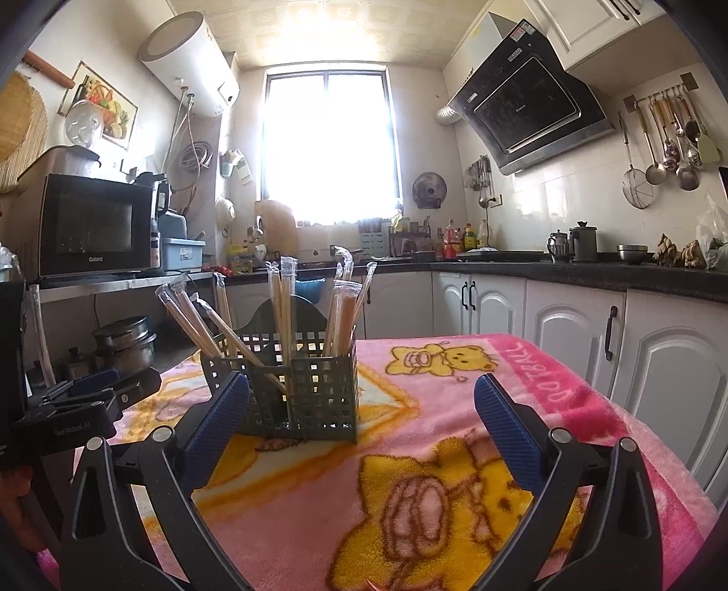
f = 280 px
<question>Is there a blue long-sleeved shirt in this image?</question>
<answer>no</answer>
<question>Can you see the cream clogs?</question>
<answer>no</answer>
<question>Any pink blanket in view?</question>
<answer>yes</answer>
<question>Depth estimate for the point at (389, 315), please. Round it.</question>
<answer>160 centimeters</answer>
